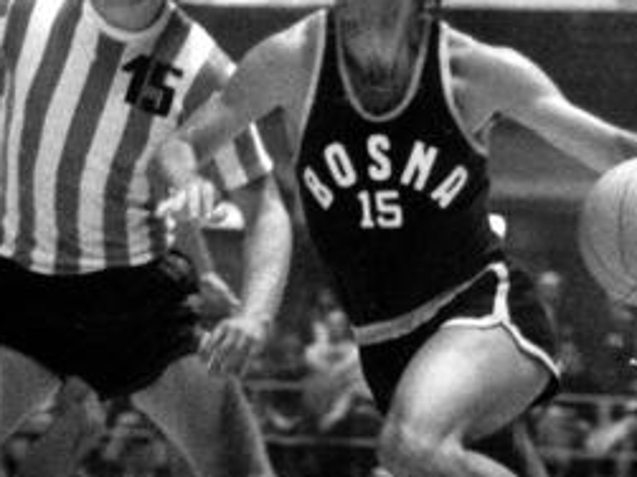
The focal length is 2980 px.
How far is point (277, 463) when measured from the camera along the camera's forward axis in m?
21.9

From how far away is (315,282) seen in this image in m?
26.7

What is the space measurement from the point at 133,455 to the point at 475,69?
1779 cm

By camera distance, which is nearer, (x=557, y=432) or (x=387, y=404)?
(x=387, y=404)

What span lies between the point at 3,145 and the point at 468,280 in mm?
1161

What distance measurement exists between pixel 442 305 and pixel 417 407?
0.31 meters

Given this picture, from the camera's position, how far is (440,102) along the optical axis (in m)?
5.58

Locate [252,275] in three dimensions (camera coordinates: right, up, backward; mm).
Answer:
(-124, -69, -5592)

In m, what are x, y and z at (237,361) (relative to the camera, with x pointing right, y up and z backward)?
(-0.14, -0.22, -5.31)

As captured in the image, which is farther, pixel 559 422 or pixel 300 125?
pixel 559 422

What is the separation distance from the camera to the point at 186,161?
18.1 feet

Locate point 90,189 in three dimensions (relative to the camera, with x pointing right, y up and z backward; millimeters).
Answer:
(-464, 101, -6039)

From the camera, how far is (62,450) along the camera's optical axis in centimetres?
821

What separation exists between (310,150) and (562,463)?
1535 cm

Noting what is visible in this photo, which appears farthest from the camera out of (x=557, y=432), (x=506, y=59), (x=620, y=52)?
(x=620, y=52)

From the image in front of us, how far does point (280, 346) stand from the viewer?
2325cm

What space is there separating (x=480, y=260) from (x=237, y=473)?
2.04 ft

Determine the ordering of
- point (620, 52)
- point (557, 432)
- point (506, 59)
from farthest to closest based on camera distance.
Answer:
point (620, 52) → point (557, 432) → point (506, 59)

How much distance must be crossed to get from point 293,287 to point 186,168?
22096 millimetres

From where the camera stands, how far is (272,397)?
22605 mm

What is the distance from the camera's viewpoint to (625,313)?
25309 mm

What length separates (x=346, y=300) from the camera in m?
5.66

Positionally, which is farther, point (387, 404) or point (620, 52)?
point (620, 52)
